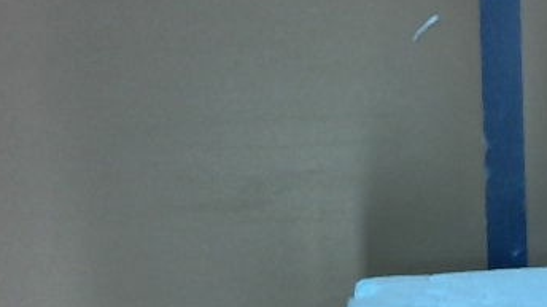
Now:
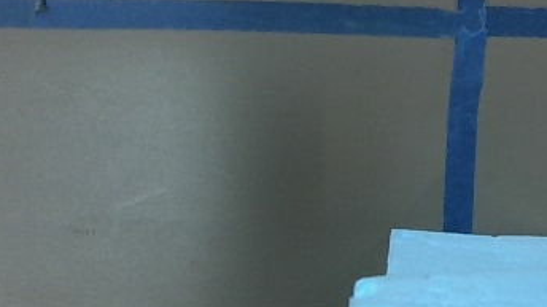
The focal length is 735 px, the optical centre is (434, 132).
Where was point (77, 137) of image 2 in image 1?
out of view
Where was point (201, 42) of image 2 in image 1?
out of view
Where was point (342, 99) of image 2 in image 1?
out of view
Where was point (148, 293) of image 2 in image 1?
out of view
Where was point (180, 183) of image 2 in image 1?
out of view
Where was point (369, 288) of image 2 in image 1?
moved
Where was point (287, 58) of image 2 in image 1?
out of view
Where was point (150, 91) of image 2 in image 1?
out of view
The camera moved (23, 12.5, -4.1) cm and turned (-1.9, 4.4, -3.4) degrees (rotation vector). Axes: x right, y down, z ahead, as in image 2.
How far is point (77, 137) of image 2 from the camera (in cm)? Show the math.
In image 1: out of view, so can't triangulate
Estimated depth ≈ 24.1 cm
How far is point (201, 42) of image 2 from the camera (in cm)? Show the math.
In image 1: out of view, so can't triangulate
Estimated depth ≈ 23.6 cm
